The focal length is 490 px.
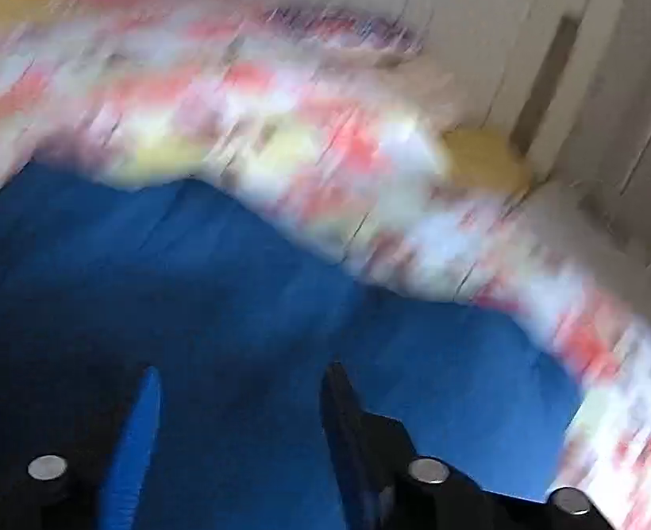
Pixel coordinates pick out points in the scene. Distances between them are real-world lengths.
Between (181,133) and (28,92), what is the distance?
0.15 m

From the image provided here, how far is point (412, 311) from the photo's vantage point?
19.3 cm

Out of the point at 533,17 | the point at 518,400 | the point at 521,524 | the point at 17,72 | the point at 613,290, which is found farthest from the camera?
the point at 533,17

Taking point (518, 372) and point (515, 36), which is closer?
point (518, 372)

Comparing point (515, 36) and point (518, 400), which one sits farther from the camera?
point (515, 36)

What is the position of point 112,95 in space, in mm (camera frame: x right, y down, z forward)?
(-179, -147, 373)

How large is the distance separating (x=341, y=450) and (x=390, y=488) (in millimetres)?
16

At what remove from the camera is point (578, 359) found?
36.7 cm

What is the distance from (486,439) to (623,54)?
107.9 centimetres

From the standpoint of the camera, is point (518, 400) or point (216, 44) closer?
point (518, 400)

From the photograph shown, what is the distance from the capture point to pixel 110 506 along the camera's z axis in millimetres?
64

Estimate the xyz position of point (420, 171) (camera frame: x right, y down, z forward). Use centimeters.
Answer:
(10.6, -10.1, 52.5)

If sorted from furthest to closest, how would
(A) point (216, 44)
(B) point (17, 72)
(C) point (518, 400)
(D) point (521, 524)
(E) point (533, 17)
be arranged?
1. (E) point (533, 17)
2. (A) point (216, 44)
3. (B) point (17, 72)
4. (C) point (518, 400)
5. (D) point (521, 524)

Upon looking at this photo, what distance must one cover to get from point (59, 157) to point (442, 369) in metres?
0.30

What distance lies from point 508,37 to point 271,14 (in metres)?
0.56

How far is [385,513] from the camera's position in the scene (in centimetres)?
7.1

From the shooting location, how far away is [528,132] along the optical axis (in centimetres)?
107.6

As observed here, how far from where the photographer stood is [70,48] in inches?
16.73

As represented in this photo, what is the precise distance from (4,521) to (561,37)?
119.2 centimetres

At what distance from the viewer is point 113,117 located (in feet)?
1.17

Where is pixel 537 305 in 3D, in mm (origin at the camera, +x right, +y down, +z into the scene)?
(189, 36, 404)

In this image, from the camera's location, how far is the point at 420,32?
3.759 feet

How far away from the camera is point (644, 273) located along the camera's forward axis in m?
0.86
